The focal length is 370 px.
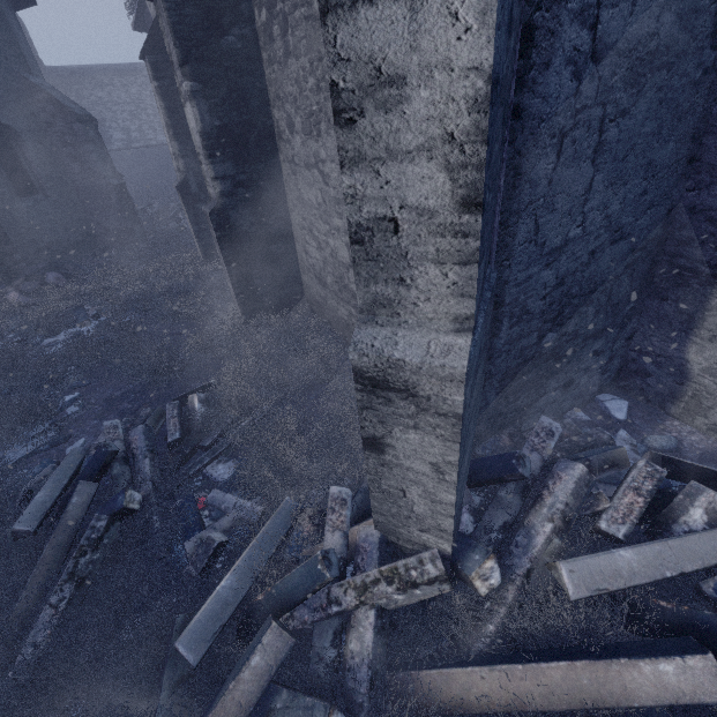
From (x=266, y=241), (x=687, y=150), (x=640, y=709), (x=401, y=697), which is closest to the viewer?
(x=640, y=709)

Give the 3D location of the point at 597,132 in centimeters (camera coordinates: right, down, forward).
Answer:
(171, -162, 266)

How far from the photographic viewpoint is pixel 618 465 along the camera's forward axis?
3586mm

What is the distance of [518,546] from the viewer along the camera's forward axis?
2.88 metres

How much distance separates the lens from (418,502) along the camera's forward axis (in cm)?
244

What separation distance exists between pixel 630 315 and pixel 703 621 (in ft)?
9.76

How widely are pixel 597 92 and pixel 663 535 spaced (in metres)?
3.36

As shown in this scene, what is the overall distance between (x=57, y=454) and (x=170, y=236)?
10.4 m

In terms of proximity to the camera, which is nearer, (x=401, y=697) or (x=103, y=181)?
(x=401, y=697)

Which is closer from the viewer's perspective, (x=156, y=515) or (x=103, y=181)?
(x=156, y=515)

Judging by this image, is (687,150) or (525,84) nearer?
(525,84)

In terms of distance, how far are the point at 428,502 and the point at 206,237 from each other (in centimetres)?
938

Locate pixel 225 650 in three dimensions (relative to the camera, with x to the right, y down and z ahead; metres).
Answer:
(-0.89, 1.95, 2.45)

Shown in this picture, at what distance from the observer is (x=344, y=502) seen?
10.4ft

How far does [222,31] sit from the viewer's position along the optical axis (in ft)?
15.3

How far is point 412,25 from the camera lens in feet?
4.12

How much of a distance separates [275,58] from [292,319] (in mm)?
3704

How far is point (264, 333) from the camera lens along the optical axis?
635 cm

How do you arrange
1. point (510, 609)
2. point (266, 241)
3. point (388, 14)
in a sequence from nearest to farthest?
point (388, 14), point (510, 609), point (266, 241)

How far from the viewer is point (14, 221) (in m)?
10.2

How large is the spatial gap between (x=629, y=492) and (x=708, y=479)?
37.9 inches

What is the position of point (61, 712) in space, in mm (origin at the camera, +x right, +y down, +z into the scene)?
(-2026, 2419, 2494)

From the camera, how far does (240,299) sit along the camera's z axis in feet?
20.9
